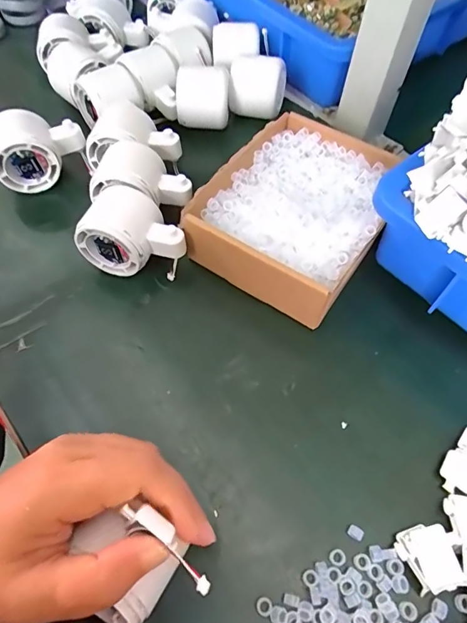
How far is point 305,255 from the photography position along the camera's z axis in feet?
1.073

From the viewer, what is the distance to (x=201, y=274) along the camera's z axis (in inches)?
14.51

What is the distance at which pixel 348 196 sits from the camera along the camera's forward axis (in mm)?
368

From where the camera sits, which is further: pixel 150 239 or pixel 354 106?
pixel 354 106

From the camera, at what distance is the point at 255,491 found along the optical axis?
27.3 centimetres

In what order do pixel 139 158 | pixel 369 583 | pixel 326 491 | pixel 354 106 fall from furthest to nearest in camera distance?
pixel 354 106, pixel 139 158, pixel 326 491, pixel 369 583

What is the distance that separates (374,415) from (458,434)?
57mm

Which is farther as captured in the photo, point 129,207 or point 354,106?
point 354,106

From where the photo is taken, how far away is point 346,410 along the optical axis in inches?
11.93

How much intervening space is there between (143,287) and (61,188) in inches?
5.94

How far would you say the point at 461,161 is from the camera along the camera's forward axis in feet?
0.894

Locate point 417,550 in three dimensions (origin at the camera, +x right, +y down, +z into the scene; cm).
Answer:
(10.8, 14.1, 24.7)

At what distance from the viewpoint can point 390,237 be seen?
32.9 cm

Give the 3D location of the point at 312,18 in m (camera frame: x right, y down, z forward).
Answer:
(0.101, -0.377, 0.541)

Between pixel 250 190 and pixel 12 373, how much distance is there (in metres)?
0.240

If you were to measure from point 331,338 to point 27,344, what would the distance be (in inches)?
9.26

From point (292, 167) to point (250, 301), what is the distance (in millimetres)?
135

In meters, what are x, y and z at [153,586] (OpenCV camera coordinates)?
(-0.039, 0.135, 0.206)

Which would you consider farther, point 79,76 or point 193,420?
point 79,76

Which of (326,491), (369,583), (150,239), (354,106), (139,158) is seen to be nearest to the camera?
(369,583)

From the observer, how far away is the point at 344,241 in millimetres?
329

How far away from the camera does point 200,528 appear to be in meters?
0.212

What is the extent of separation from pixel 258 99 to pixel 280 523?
40.4 cm
